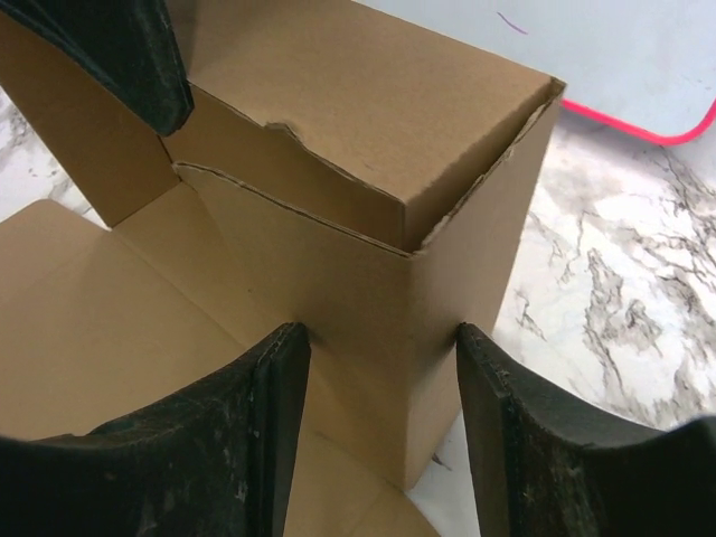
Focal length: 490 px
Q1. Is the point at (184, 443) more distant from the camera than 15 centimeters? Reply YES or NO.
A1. NO

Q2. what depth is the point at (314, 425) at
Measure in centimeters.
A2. around 25.0 centimeters

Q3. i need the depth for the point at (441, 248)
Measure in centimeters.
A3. around 9.9 centimeters

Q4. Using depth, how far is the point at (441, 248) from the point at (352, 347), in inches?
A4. around 2.1 inches

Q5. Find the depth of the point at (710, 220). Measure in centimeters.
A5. around 30.0 centimeters

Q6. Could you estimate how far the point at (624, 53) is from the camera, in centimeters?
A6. around 31.2 centimeters

